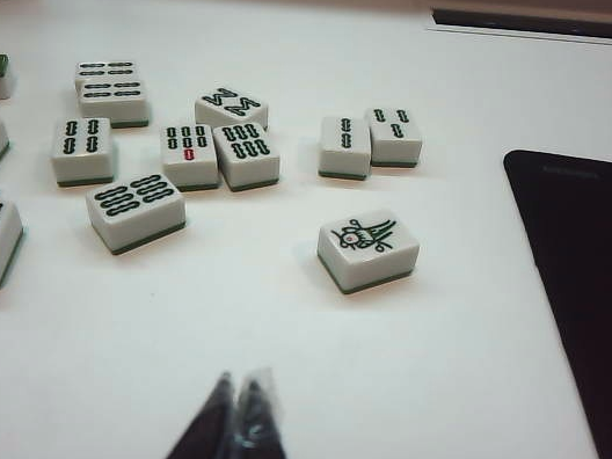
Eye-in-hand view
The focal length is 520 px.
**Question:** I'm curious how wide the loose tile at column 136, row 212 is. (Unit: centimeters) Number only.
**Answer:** 4.9

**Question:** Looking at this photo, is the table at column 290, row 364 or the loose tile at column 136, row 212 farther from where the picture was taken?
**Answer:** loose tile

